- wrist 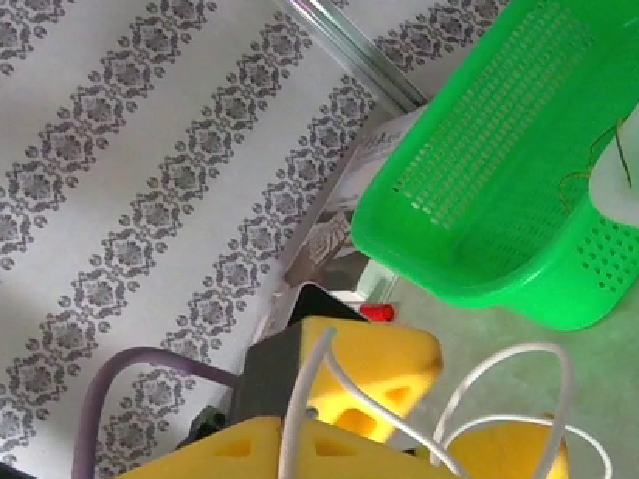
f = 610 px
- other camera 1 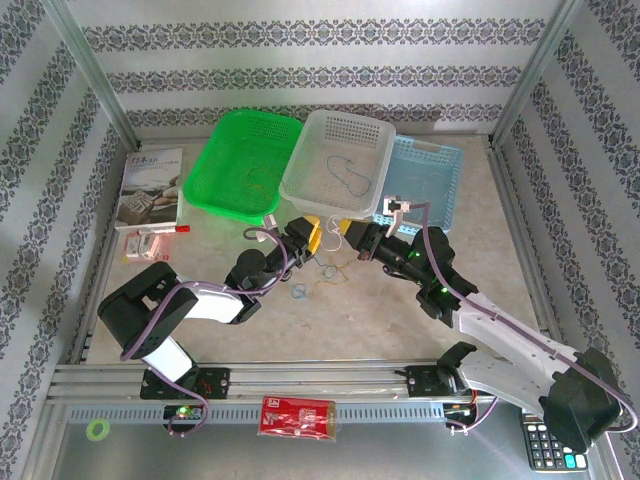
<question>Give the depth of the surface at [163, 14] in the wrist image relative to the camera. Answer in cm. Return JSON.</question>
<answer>{"value_cm": 75.9}</answer>
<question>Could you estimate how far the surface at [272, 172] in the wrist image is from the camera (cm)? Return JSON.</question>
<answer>{"value_cm": 83.3}</answer>
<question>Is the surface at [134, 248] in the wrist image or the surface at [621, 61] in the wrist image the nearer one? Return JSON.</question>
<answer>{"value": "surface at [621, 61] in the wrist image"}</answer>
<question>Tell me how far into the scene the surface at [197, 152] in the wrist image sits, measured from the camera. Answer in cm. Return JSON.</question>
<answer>{"value_cm": 78.2}</answer>
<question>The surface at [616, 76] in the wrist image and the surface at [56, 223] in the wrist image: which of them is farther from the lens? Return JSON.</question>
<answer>{"value": "surface at [56, 223] in the wrist image"}</answer>
